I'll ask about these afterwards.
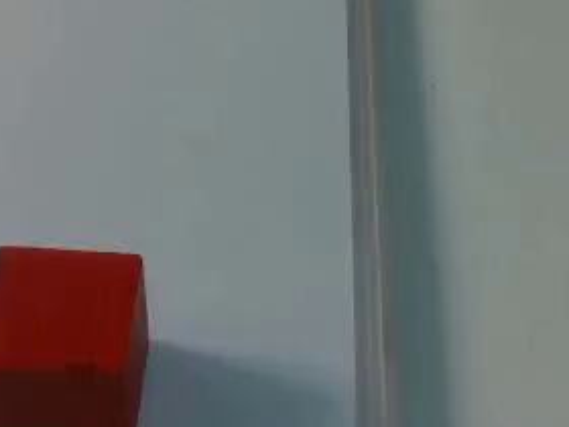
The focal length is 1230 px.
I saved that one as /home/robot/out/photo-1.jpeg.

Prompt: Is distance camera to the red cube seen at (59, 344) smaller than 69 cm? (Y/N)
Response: Y

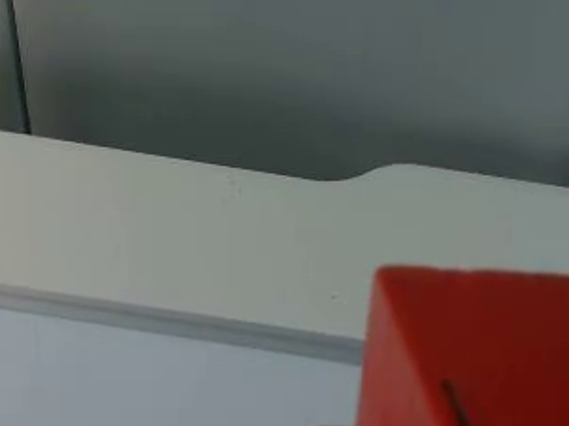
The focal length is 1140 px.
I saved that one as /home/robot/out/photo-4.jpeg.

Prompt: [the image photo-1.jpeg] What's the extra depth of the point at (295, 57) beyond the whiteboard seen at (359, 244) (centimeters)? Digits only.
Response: 7.5

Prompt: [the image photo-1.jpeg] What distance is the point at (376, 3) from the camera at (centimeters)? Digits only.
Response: 60.6

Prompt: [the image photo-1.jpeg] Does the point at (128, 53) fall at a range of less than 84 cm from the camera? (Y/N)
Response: Y

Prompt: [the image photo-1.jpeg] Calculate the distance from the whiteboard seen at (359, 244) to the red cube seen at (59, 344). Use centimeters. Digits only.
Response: 14.7

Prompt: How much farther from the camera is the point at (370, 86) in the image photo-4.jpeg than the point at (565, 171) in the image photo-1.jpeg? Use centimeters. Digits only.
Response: 22.3

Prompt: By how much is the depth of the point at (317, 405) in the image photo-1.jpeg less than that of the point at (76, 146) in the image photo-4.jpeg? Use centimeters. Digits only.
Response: 31.0

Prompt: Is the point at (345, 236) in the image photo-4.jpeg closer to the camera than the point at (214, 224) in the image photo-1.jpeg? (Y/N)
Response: N

